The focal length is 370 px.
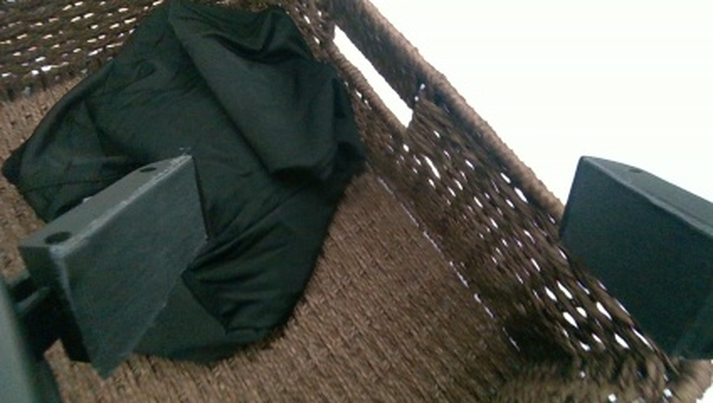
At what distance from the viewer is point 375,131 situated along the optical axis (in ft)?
0.80

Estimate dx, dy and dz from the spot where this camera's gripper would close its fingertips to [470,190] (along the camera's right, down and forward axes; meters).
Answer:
(0.053, -0.001, 0.077)

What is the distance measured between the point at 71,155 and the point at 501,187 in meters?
0.25

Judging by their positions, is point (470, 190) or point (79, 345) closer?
point (79, 345)

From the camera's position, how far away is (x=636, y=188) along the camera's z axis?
0.07 m

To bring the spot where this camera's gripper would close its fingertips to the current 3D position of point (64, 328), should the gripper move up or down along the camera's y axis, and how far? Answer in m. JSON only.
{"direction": "down", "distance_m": 0.024}

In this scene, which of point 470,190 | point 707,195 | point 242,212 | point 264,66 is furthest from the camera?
point 707,195

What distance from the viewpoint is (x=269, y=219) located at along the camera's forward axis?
0.21m

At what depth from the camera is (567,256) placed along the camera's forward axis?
0.15m

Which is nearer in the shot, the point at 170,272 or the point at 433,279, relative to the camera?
the point at 170,272

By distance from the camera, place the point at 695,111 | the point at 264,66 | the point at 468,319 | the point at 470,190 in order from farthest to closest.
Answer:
the point at 695,111 → the point at 264,66 → the point at 468,319 → the point at 470,190

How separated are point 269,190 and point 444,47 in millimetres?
220

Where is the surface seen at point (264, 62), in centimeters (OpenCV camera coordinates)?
(-6.7, -10.1, 26.4)

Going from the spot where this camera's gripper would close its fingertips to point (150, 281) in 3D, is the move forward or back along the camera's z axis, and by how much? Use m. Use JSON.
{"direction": "back", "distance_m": 0.038}

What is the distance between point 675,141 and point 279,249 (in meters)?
0.34

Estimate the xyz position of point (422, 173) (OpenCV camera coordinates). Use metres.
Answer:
(0.039, -0.017, 0.218)

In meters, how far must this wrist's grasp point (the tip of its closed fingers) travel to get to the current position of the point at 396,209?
0.16

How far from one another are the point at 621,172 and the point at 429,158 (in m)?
0.13

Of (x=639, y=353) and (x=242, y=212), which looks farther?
(x=242, y=212)

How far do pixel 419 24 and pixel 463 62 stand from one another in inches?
2.24

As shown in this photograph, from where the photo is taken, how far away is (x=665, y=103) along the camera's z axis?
330mm

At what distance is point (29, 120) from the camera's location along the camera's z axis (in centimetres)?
26.9

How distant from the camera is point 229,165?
21.2cm

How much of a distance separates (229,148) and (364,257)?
110 millimetres

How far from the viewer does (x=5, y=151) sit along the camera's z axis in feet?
0.84

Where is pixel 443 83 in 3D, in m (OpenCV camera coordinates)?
(0.039, -0.054, 0.167)

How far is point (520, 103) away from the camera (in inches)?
12.38
